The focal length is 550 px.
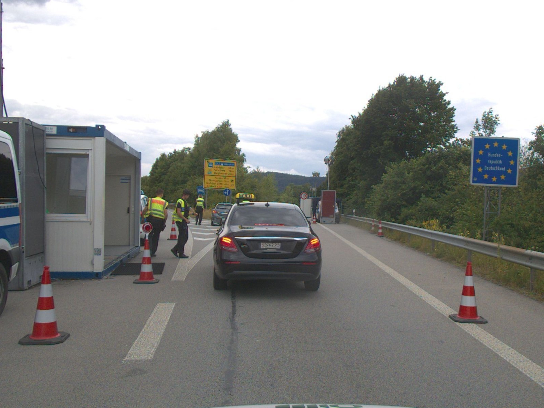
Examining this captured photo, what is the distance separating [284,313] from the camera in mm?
7524

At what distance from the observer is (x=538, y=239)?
13.5 m

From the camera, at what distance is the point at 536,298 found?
30.3 feet

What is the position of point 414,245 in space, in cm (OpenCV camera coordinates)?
(542, 149, 2070)

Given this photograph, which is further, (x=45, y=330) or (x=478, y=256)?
(x=478, y=256)

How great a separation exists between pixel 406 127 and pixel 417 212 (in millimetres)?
18999

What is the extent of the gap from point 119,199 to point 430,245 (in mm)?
10460

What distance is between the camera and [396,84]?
4741 cm

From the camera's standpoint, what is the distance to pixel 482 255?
49.0 ft

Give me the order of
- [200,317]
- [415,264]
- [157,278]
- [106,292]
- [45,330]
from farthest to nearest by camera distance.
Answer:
[415,264] > [157,278] > [106,292] > [200,317] > [45,330]

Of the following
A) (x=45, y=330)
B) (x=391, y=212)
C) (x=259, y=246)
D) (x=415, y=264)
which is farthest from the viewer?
(x=391, y=212)

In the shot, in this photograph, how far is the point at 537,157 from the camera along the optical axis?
64.5 feet

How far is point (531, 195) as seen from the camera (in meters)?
18.3

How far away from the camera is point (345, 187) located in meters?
62.8

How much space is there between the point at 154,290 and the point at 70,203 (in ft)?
24.6

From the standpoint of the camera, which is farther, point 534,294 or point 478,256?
point 478,256

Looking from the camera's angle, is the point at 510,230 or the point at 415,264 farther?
the point at 510,230

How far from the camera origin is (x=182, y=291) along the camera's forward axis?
9.26 meters

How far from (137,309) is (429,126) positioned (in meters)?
40.5

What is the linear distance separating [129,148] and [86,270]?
4.08 metres

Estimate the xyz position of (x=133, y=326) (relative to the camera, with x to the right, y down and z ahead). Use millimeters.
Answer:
(-1667, 1408, 6665)

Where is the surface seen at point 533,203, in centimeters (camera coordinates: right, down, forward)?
(833, -3, 1723)

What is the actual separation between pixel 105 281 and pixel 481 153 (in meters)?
12.5
